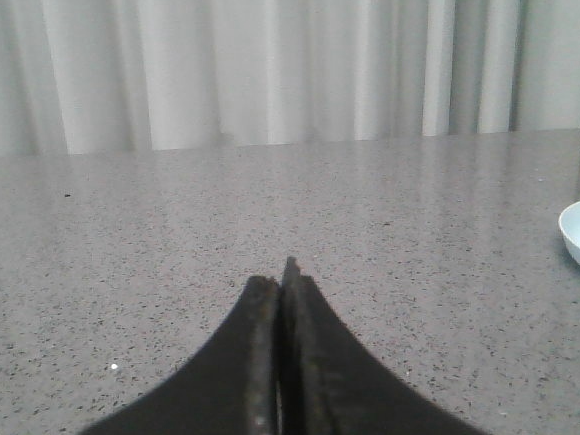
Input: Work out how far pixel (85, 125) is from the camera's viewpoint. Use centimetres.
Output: about 73.1 centimeters
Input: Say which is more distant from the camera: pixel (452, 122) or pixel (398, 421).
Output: pixel (452, 122)
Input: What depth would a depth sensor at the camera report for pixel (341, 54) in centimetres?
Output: about 71.4 centimeters
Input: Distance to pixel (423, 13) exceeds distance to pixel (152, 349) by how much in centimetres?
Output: about 41.5 centimeters
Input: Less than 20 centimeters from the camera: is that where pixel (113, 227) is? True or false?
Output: false
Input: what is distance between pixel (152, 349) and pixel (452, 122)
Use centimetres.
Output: about 62.3 centimeters
